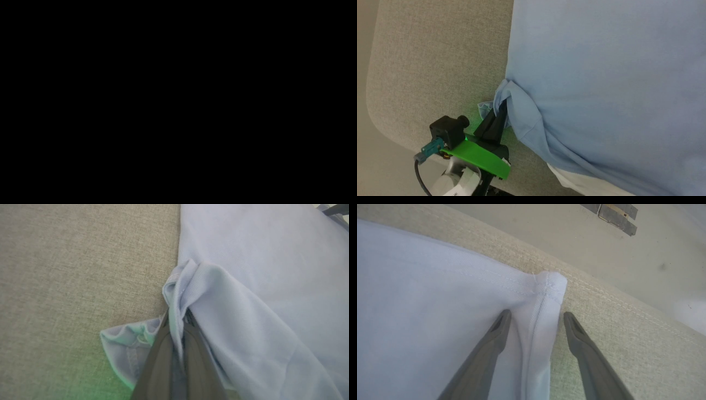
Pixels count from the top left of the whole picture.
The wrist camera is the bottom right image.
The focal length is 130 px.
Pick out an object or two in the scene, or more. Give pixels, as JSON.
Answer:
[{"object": "pale floor", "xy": [629, 258]}]

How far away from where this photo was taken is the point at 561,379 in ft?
0.357
